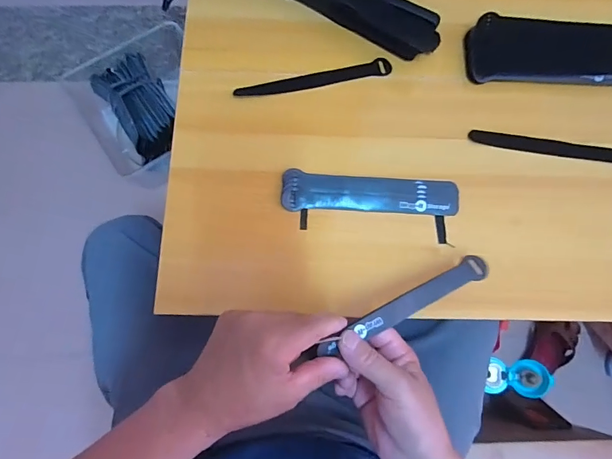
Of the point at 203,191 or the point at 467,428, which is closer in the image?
the point at 203,191

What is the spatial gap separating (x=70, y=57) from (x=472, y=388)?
1224 millimetres

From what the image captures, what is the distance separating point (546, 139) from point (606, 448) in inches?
20.14

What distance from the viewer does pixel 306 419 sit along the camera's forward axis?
0.447 m

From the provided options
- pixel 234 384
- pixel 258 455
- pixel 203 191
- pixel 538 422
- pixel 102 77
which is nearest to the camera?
pixel 234 384

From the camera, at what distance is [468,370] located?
48.7 cm

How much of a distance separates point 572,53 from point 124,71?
2.810 ft

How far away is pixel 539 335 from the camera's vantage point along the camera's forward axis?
2.865 ft

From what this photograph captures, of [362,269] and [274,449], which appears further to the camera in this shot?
[362,269]

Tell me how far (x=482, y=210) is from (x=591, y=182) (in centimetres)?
14.5

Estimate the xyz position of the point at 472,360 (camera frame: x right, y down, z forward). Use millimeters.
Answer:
(208, 164, 488)

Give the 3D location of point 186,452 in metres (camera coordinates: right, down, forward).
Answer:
(-0.090, 0.168, 0.288)

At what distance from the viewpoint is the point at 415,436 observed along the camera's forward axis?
30.3cm

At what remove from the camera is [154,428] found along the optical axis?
288 mm

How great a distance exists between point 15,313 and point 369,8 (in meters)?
1.169

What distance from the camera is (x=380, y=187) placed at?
45.8 centimetres

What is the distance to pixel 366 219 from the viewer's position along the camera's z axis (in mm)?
456

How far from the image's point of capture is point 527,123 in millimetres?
502

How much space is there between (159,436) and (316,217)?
26.3cm

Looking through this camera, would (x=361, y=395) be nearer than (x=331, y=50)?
Yes

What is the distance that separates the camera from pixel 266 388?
0.285 m

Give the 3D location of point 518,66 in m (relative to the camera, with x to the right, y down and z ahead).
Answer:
(0.266, -0.203, 0.495)

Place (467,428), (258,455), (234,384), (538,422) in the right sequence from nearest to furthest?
(234,384) < (258,455) < (467,428) < (538,422)
